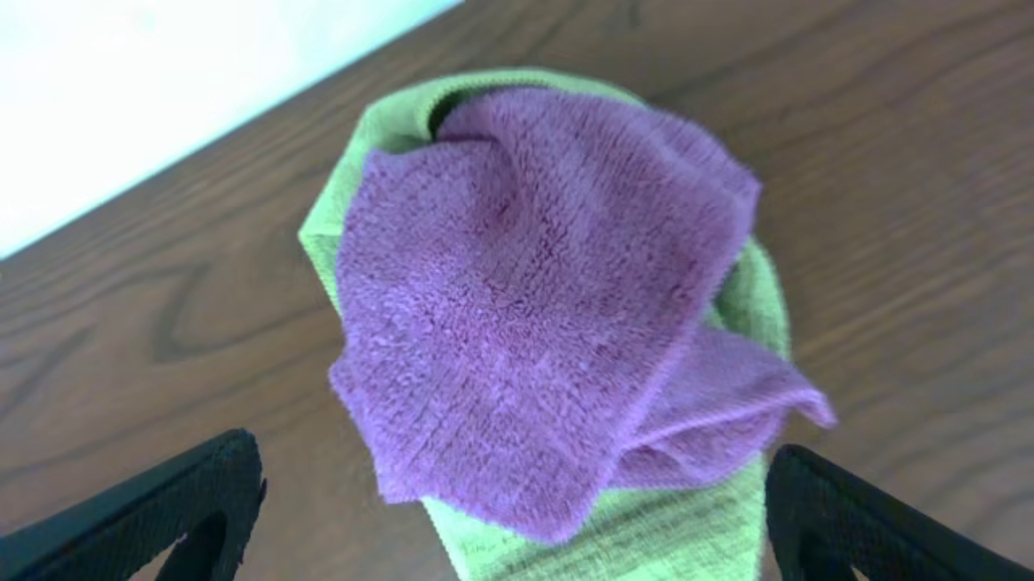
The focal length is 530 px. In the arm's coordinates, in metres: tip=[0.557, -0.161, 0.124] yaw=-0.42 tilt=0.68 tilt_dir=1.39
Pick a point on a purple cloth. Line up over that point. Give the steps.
Purple cloth: at (540, 384)
Going straight down, the gripper lands at: (561, 448)
Gap right in the image ≈ -0.006 m
Gap up in the image ≈ 0.021 m
Image right, in the arm's axes = (cos(yaw), sin(yaw)) = (cos(-0.42), sin(-0.42)) = (0.913, -0.408)
Image up, in the arm's axes = (-sin(yaw), cos(yaw)) = (0.408, 0.913)
Move = gap right × image right + gap up × image up = -0.006 × (0.913, -0.408) + 0.021 × (0.408, 0.913) = (0.003, 0.022) m
New position = tip + move = (0.557, -0.161) + (0.003, 0.022) = (0.560, -0.139) m
Distance to move = √(0.003² + 0.022²) = 0.022 m
Lined up already (within 0.02 m)? 0.022 ≥ 0.02, so no
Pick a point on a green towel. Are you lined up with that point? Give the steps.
Green towel: at (684, 533)
Going straight down, the gripper lands at: (561, 448)
Gap right in the image ≈ 0.042 m
Gap up in the image ≈ -0.030 m
Image right, in the arm's axes = (cos(yaw), sin(yaw)) = (cos(-0.42), sin(-0.42)) = (0.913, -0.408)
Image up, in the arm's axes = (-sin(yaw), cos(yaw)) = (0.408, 0.913)
Move = gap right × image right + gap up × image up = 0.042 × (0.913, -0.408) + (-0.030) × (0.408, 0.913) = (0.026, -0.045) m
New position = tip + move = (0.557, -0.161) + (0.026, -0.045) = (0.583, -0.206) m
Distance to move = √(0.026² + (-0.045)²) = 0.052 m
Lined up (within 0.02 m)? 0.052 ≥ 0.02, so no
